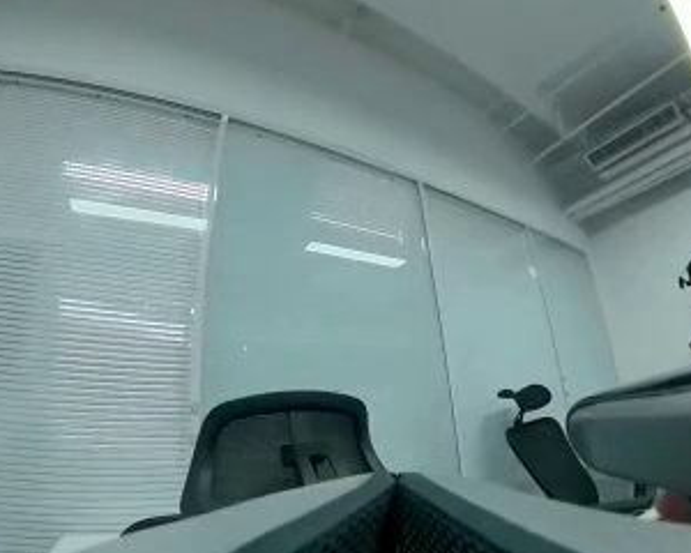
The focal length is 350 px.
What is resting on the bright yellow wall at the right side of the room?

The wall is white, not yellow.

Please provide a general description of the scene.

The photo shows an indoor room, apparently an office, viewed from a low angle looking upward. Dark office furniture stands before a row of large glass panels, some with horizontal blinds. A vent and pipes are visible near the ceiling at the upper right.

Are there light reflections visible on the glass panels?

Yes, there are.

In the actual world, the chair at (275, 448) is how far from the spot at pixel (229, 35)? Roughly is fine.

I'd say 7 ft.

